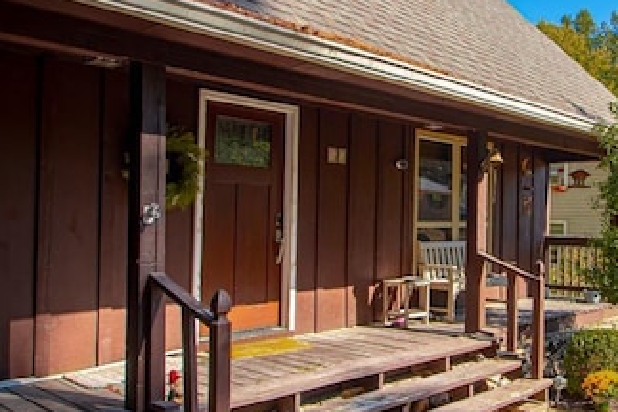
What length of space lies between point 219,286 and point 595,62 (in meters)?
27.2

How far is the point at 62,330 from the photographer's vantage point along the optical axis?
16.6 feet

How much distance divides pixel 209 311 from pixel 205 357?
182 cm

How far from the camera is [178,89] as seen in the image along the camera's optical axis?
18.4ft

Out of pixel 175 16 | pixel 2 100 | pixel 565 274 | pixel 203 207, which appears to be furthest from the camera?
pixel 565 274

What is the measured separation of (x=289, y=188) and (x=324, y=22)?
1786mm

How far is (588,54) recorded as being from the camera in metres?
28.8

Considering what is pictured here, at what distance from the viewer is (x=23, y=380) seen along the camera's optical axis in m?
4.87

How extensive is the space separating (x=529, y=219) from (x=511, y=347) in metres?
3.40

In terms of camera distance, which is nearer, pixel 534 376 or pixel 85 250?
pixel 85 250

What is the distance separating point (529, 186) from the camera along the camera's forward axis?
913 centimetres

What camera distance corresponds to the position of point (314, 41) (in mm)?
4331

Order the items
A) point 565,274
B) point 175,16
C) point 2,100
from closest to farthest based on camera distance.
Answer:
point 175,16 → point 2,100 → point 565,274

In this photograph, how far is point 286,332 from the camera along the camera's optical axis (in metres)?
6.24

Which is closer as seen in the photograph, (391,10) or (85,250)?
(85,250)

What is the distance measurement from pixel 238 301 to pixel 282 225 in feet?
2.58

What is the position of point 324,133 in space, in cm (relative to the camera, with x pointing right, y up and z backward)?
(17, 70, -656)

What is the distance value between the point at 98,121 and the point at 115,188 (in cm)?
50

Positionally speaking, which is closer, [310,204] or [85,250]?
[85,250]

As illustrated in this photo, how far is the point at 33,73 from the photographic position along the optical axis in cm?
490

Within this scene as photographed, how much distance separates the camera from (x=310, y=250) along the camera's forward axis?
255 inches

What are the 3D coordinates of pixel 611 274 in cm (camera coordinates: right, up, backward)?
(347, -80, -728)

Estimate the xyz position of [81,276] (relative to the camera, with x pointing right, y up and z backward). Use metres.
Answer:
(-1.57, -0.50, -5.13)
